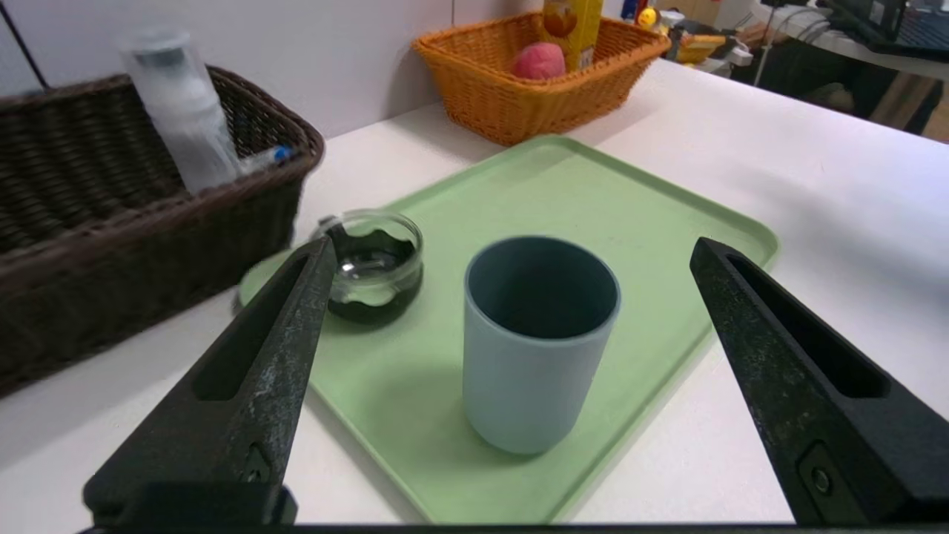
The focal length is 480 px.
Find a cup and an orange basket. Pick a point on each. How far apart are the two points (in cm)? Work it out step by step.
Cup: pixel (542, 288), depth ~ 25.4 cm
Orange basket: pixel (515, 108), depth ~ 47.9 cm
Gap across the image ~ 16.8 cm
Depth gap = 47.9 - 25.4 = 22.5 cm
Straight-line distance = sqrt(gap across the image**2 + depth gap**2) = sqrt(16.8**2 + 22.5**2) = 28.1 cm
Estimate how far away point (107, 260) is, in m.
0.247
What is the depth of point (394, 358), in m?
0.302
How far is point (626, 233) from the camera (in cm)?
41.3
